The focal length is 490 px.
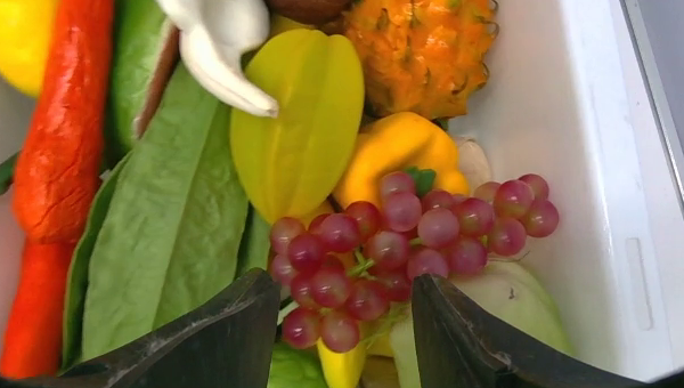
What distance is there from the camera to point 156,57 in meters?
0.240

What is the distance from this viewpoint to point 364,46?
279 mm

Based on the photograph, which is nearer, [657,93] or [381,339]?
[381,339]

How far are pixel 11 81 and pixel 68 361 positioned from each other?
138mm

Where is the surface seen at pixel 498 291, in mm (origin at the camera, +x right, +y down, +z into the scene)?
(70, 44, 217)

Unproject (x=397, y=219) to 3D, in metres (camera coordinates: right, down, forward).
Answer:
(0.024, 0.011, 0.213)

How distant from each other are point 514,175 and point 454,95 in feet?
0.195

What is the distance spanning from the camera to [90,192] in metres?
0.235

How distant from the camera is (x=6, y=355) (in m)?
0.221

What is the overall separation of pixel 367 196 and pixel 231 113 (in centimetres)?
8.0

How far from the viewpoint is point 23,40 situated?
234 millimetres

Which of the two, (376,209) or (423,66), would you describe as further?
(423,66)

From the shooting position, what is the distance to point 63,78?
22.5cm

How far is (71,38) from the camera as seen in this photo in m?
0.225

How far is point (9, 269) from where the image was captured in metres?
0.242

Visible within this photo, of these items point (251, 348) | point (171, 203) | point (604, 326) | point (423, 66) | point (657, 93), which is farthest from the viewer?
point (657, 93)

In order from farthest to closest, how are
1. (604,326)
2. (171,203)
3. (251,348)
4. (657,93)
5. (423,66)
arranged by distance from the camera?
(657,93), (423,66), (171,203), (604,326), (251,348)

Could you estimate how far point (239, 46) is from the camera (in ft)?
0.797

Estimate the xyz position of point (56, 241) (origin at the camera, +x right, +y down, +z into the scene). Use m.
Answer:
(-0.133, 0.022, 0.230)

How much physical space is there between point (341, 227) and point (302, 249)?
0.065 ft

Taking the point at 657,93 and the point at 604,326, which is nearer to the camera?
the point at 604,326

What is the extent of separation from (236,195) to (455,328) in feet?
0.574

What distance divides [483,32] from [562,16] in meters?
0.062
